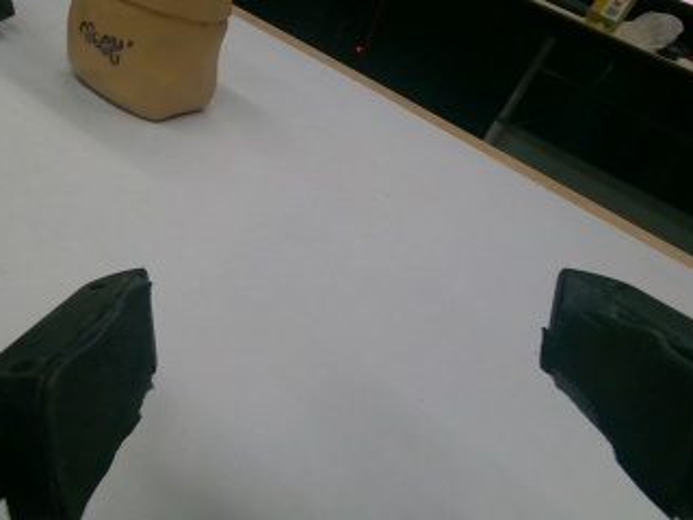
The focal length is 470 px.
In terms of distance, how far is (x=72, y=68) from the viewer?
0.838 feet

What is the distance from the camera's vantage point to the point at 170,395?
0.140 m

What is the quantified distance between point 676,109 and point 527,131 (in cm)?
40.4

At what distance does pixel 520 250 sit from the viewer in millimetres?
297

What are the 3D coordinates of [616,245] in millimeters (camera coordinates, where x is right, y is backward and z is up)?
(197, -360, 10)

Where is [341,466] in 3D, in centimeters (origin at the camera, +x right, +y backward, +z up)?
(-0.2, -14.5, -6.4)

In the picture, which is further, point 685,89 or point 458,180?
point 685,89

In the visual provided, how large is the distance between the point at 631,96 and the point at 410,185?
150.5 centimetres

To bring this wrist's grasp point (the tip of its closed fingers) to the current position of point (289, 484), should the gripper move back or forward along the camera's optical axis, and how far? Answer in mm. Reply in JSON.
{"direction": "forward", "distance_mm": 21}

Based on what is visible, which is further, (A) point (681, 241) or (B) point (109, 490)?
(A) point (681, 241)

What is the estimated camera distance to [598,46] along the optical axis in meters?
0.956

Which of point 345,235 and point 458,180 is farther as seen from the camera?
point 458,180

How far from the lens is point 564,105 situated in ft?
5.096

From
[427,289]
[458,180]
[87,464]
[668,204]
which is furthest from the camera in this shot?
[668,204]

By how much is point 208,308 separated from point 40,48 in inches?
8.99

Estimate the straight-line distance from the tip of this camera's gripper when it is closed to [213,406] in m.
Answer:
0.064

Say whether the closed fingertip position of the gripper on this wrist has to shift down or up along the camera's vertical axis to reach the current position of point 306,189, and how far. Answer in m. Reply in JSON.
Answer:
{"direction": "up", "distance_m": 0.046}

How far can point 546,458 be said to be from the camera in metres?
0.179

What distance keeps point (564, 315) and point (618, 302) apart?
0.011 meters

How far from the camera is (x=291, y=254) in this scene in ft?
0.698

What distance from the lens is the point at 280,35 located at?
542mm

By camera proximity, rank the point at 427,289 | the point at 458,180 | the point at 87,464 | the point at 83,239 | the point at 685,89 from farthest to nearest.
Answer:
1. the point at 685,89
2. the point at 458,180
3. the point at 427,289
4. the point at 83,239
5. the point at 87,464

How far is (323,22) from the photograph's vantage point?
154.0 cm

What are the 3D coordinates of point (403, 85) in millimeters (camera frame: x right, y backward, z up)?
(210, -1773, 650)

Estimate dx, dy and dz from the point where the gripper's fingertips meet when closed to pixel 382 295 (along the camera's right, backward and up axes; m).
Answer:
(0.016, -0.102, -0.010)

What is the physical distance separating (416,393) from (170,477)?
9.3 centimetres

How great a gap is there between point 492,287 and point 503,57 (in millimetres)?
1492
